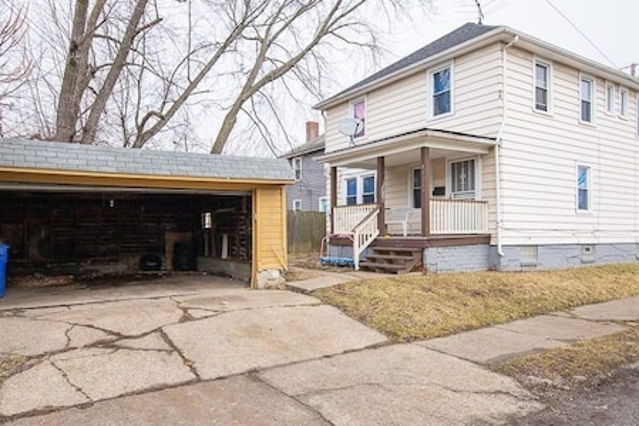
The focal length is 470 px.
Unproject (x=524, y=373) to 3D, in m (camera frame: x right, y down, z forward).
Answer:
(2.19, 1.73, 5.18)

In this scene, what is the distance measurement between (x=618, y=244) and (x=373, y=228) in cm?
834

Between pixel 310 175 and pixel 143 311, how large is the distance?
19702 mm

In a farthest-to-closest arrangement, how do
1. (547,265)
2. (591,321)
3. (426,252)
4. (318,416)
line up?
1. (547,265)
2. (426,252)
3. (591,321)
4. (318,416)

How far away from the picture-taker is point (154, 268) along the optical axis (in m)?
13.7

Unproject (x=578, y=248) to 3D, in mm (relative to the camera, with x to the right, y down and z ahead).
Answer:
(7376, 1029, 13993)

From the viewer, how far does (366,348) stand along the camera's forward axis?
6111mm

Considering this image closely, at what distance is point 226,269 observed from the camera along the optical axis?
12157mm

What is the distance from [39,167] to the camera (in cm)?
728

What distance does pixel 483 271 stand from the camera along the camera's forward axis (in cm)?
1183

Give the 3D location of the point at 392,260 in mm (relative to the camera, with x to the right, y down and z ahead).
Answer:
(1704, 1121, 11341)

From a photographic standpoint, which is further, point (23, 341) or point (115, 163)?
point (115, 163)

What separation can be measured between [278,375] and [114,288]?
6.33 m

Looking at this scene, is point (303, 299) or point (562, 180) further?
point (562, 180)

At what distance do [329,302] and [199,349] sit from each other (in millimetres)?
3033

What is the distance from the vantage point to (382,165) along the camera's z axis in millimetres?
12765

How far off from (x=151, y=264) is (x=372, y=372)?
33.6 feet

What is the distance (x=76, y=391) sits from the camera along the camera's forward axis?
421cm

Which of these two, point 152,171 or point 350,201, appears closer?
point 152,171

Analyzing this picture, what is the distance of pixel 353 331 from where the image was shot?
676 cm

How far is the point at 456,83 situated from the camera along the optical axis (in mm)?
13145

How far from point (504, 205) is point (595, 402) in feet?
26.8

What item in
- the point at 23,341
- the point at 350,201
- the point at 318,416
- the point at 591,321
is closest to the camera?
the point at 318,416
